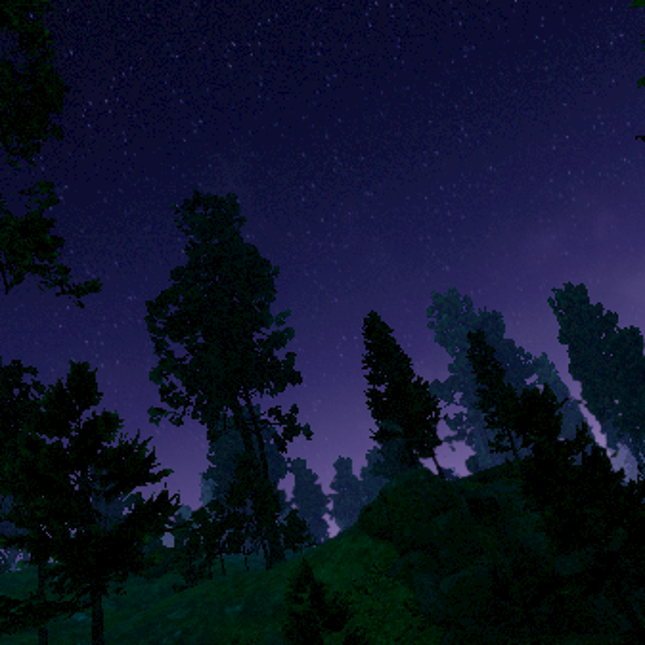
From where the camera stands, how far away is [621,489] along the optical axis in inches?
909

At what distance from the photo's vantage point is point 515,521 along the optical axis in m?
36.4

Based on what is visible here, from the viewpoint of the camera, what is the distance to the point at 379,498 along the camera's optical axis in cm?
4017

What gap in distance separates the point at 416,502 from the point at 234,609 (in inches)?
528

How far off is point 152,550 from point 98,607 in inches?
2024

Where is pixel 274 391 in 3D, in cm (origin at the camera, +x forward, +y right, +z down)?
(6380, -429, 707)

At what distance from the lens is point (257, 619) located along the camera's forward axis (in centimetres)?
3735

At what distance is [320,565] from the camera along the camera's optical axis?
1562 inches

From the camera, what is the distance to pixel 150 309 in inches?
2422

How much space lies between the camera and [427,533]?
36273mm

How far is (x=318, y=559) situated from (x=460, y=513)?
10.3 meters

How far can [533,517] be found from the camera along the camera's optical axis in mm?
36561

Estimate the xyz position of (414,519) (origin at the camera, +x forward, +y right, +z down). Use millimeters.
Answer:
(36999, 5919, 12163)

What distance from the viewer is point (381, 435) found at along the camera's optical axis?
50330 millimetres

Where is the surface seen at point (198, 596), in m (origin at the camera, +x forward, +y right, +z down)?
(44.57, -8.37, 19.41)
